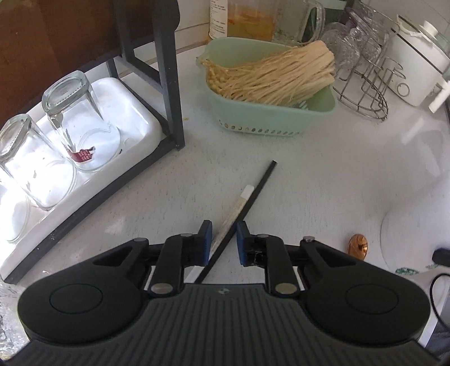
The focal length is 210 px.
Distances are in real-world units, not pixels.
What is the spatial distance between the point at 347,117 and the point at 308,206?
172 mm

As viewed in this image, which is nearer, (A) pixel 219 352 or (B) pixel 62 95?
(A) pixel 219 352

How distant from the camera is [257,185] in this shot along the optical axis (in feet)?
0.635

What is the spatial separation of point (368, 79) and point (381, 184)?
0.857ft

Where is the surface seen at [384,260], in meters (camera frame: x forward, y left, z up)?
(0.165, -0.172, -0.089)

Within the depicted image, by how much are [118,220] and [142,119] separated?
0.331 feet

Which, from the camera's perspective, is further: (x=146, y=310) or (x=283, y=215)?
(x=283, y=215)

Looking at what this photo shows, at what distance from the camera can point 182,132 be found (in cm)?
18.9

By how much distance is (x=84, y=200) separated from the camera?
6.02 inches

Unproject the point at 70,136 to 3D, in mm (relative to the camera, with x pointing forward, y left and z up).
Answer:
(144, 133, 36)

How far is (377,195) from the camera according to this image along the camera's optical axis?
0.666ft

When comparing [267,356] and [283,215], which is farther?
[283,215]

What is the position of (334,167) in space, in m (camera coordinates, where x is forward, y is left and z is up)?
(0.216, -0.124, 0.011)

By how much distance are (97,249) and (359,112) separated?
382mm

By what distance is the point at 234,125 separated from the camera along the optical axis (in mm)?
198

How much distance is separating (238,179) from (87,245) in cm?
15.3

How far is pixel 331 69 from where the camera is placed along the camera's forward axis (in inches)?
7.16

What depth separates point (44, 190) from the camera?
151mm

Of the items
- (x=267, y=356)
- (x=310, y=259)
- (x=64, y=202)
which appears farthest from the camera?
(x=64, y=202)

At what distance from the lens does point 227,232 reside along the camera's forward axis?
0.563 feet

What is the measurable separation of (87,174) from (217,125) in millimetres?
145

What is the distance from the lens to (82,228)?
0.157 meters

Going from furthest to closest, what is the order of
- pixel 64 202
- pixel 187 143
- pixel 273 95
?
pixel 187 143, pixel 273 95, pixel 64 202
